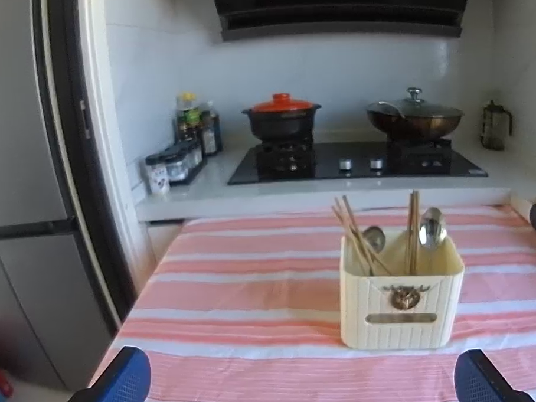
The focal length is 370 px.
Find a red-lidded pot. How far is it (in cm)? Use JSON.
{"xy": [278, 118], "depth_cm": 103.4}
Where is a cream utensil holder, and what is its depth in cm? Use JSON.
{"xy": [399, 310], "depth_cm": 45.3}
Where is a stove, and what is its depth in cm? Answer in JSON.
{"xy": [275, 161], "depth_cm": 109.0}
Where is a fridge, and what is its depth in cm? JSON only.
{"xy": [6, 153], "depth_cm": 77.9}
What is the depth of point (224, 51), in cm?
122.9
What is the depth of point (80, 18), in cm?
60.9
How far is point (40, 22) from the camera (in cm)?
60.7
